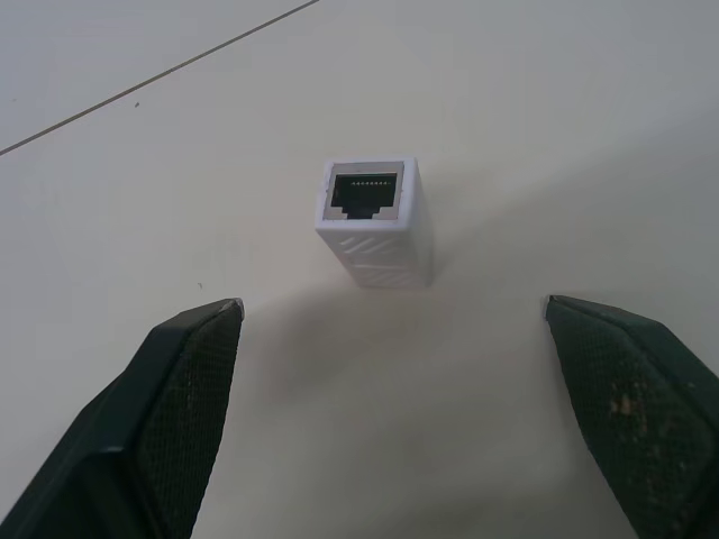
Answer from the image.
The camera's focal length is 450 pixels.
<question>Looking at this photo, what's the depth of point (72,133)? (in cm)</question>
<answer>18.8</answer>
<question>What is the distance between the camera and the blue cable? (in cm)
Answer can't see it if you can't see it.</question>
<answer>can't see it</answer>
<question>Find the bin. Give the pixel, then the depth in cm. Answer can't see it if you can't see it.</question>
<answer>can't see it</answer>
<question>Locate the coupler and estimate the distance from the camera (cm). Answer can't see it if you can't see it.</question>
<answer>(370,219), 9.3 cm</answer>
